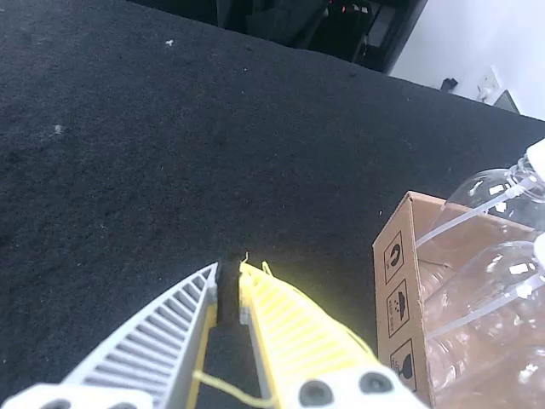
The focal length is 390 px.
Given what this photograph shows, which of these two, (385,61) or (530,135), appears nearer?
(530,135)

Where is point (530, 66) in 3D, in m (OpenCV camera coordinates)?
(0.928, -0.460, 1.334)

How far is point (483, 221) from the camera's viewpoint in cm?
17.3

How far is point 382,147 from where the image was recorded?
13.51 inches

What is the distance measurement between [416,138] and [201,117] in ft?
0.659

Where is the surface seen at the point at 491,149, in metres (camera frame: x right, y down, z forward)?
(0.223, -0.048, 0.377)

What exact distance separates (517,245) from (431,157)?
0.682 ft

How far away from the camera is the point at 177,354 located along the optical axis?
8.7cm

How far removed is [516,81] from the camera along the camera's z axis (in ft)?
4.605

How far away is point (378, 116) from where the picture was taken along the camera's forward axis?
0.374 metres

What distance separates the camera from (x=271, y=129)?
1.075 feet

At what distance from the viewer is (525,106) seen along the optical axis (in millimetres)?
1304

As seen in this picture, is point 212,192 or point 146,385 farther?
point 212,192

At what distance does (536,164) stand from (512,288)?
50 millimetres

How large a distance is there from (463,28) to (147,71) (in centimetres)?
180.0

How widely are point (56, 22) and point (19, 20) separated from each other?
31 mm

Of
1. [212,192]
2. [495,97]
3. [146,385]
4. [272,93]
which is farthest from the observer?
[495,97]

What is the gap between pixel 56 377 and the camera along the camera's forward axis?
0.180 m

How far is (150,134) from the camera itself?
0.963 ft

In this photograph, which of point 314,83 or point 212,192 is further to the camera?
point 314,83

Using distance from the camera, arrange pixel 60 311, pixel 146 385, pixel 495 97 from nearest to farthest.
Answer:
pixel 146 385 → pixel 60 311 → pixel 495 97

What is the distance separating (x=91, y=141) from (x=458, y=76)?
1.925m

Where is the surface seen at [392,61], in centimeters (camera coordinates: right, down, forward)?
(66.4, -69.9, 198.0)
